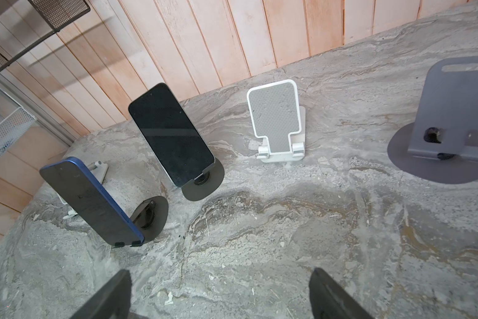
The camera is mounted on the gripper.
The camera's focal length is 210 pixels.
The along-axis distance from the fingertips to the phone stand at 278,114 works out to 8 in.
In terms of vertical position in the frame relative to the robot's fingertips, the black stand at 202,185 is further up.
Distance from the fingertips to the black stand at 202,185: 10 in.
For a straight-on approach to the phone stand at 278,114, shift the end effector 3 in right and 1 in up.
